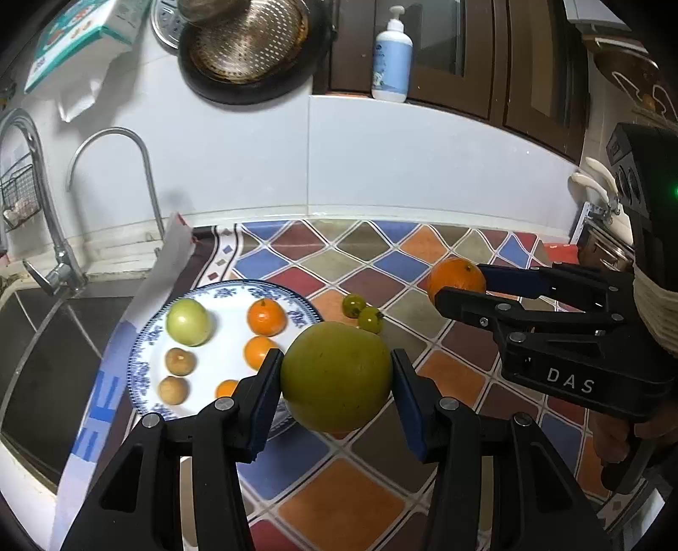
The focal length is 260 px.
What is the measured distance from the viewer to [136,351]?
8.60 inches

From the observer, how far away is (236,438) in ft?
0.204

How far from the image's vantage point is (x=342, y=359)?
9.4 centimetres

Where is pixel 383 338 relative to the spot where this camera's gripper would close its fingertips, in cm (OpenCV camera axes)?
(5.2, 2.0, 14.6)

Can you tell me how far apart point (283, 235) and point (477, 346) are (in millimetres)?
329

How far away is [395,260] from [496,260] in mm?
221

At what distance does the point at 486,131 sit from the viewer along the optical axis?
356 mm

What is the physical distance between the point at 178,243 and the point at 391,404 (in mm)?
365

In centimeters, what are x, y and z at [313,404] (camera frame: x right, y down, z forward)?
(-0.8, 4.4, 9.2)

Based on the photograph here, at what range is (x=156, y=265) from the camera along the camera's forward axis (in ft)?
0.953

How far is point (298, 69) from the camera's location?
26.3cm

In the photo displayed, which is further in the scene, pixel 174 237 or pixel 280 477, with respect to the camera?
pixel 174 237

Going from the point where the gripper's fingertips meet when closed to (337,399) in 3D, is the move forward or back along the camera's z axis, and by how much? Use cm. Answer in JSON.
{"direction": "back", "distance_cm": 4.0}

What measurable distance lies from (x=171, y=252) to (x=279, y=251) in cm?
17.5

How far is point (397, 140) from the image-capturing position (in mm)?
367

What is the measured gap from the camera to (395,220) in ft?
1.422

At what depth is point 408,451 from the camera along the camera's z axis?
0.176 meters

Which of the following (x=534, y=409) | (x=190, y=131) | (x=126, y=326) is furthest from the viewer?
(x=190, y=131)

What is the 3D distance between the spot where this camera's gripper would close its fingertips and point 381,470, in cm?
11.6

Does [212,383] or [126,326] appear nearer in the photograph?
[212,383]

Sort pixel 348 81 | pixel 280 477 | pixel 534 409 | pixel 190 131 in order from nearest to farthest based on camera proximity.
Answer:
pixel 280 477 < pixel 534 409 < pixel 190 131 < pixel 348 81

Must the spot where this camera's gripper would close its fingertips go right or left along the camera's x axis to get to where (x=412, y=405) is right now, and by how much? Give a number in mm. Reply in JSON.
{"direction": "right", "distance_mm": 25}

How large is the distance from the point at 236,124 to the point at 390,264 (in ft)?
1.081

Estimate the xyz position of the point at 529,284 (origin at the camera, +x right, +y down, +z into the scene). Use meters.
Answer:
(0.129, -0.003, 0.140)

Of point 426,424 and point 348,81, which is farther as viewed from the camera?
point 348,81

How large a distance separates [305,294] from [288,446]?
194mm

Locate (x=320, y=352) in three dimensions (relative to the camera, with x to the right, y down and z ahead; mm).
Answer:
(-6, 24, 97)
